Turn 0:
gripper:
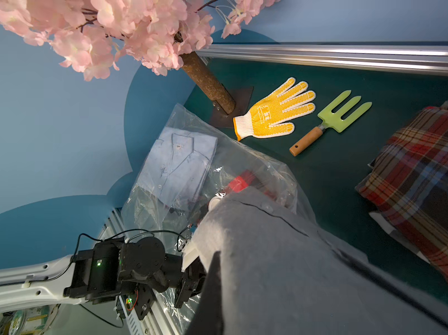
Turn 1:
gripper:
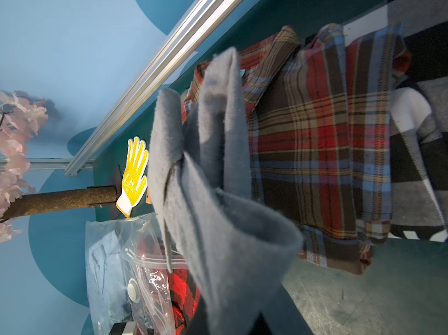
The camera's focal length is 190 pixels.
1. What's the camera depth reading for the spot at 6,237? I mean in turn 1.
0.464 m
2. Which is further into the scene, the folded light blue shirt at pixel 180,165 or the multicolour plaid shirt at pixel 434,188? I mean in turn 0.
The folded light blue shirt
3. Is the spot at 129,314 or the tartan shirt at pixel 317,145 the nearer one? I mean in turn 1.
The tartan shirt at pixel 317,145
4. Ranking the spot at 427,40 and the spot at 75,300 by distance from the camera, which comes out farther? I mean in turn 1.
The spot at 75,300
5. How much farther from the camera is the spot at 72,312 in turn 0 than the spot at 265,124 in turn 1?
0.521 m
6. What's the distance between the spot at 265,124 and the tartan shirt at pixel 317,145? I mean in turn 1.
0.063 m
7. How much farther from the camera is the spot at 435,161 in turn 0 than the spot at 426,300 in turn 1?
0.095 m
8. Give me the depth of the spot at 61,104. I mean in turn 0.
0.577 m
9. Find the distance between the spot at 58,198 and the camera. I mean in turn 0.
0.674 m
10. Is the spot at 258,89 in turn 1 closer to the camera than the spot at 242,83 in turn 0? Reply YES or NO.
YES
